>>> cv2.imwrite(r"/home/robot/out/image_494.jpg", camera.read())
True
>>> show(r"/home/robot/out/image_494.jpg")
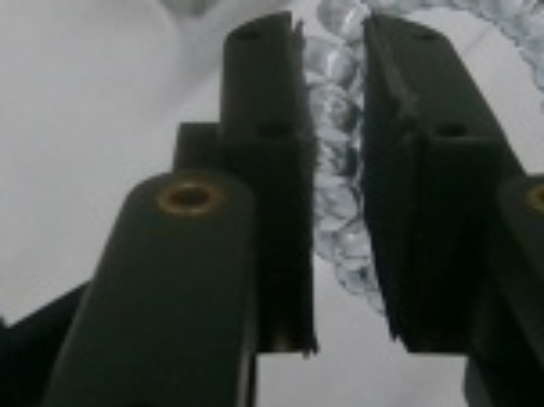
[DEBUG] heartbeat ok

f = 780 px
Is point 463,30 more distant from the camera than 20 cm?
yes
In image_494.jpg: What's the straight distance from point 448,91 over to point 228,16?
15.7 cm
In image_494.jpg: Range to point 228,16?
24.2 cm
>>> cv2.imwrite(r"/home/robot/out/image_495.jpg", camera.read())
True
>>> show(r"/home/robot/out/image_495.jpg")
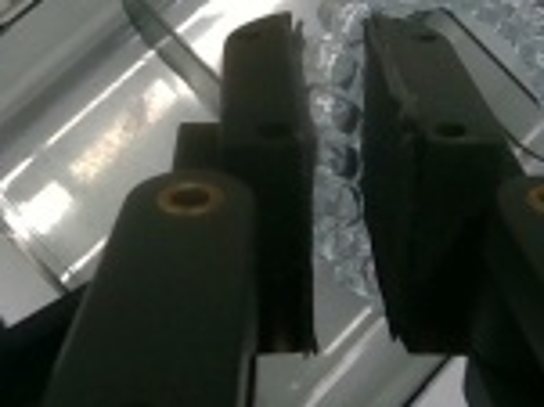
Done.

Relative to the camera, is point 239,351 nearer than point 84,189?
yes
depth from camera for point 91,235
21.0 cm
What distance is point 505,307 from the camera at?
8.2 cm
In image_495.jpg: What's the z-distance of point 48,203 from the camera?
20.8 cm
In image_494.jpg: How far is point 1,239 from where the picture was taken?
22.3 cm
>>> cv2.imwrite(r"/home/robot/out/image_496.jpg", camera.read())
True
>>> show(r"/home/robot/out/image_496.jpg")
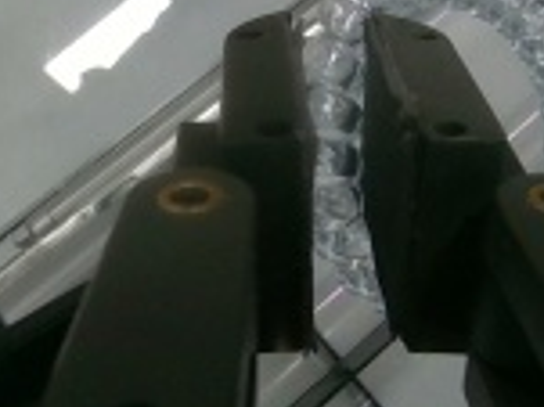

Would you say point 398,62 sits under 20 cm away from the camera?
yes
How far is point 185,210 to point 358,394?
12.9 cm
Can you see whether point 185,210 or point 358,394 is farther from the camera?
point 358,394
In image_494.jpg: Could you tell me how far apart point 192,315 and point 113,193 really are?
16.9 cm
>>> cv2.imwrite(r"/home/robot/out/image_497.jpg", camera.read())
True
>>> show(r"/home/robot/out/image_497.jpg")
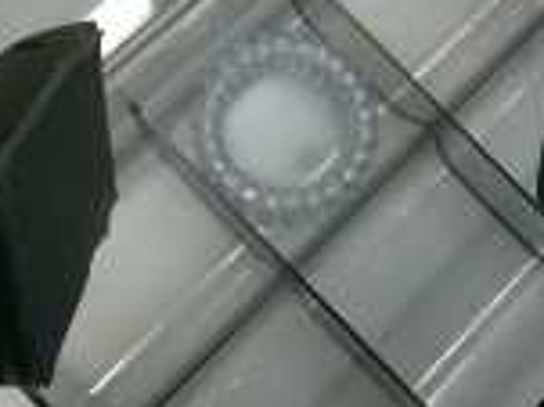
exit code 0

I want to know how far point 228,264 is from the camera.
22.1 cm
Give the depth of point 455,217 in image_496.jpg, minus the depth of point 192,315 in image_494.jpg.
2.3 cm
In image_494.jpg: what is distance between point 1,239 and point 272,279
15.3 cm
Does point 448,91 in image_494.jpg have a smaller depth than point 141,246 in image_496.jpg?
no
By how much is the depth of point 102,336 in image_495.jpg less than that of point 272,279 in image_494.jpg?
2.8 cm
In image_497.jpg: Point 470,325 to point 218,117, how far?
9.4 cm
